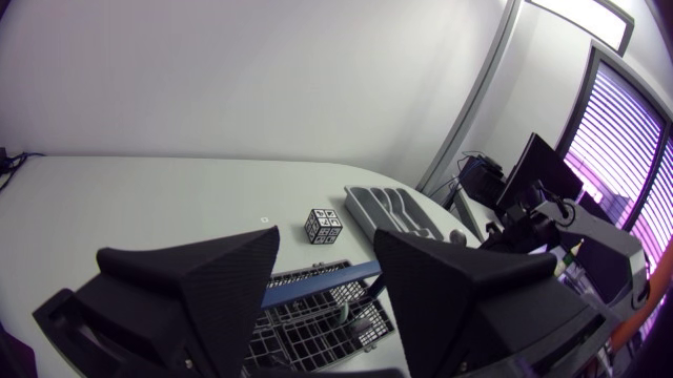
### Estimate the camera's range to the spot at [494, 113].
A. 93.2 centimeters
B. 52.6 centimeters
C. 29.7 centimeters
D. 165.1 centimeters
D.

### When you look at this photo, can you tell me which of the two, the spot at [457, 64] or the basket located at [317, 316], is positioned farther away from the camera that took it?
A. the basket located at [317, 316]
B. the spot at [457, 64]
B.

### Determine whether the spot at [455, 143] or the spot at [320, 8] is closer to the camera.
A. the spot at [320, 8]
B. the spot at [455, 143]
A.

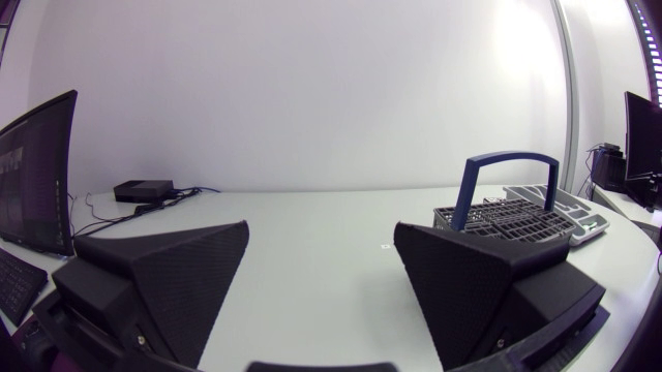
### Estimate the camera's range to the spot at [434, 295].
A. 6.8 centimeters
B. 4.2 centimeters
C. 10.9 centimeters
D. 17.6 centimeters
A.

### When you look at this photo, can you tell me which of the two, the spot at [388, 308] or the spot at [467, 71], is positioned farther away from the camera that took it?
A. the spot at [388, 308]
B. the spot at [467, 71]
B.

### Determine whether the spot at [479, 89] or the basket located at [507, 215] is closer to the camera.
A. the basket located at [507, 215]
B. the spot at [479, 89]
A.

